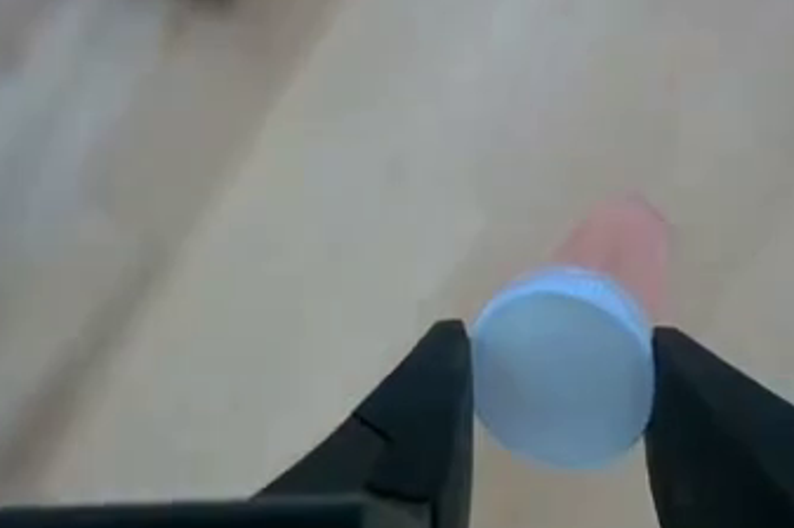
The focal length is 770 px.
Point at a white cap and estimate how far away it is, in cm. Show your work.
Location: (564, 354)
Endpoints: (563, 267), (563, 467)
Size in pixels = 467 - 267 = 200 px
Real size ≈ 2.7 cm
Depth = focal length * real size / size in pixels = 770 * 2.7 / 200 = 10.4 cm
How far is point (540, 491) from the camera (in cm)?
28.6
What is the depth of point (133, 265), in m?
0.292
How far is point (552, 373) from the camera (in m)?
0.102
